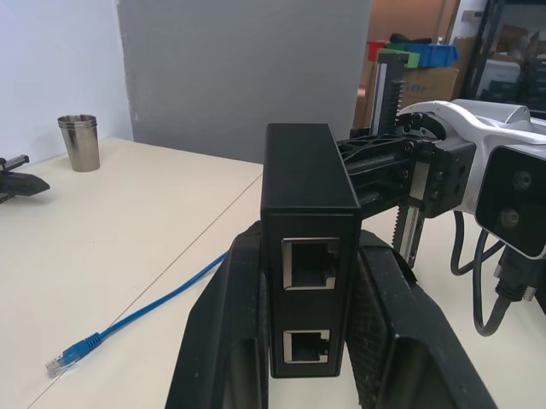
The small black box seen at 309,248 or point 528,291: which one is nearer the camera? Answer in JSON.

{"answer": "small black box seen at 309,248"}

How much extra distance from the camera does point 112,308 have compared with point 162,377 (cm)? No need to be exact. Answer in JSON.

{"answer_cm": 6}

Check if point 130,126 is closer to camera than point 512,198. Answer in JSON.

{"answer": false}

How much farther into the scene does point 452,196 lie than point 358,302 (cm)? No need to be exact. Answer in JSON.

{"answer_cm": 10}

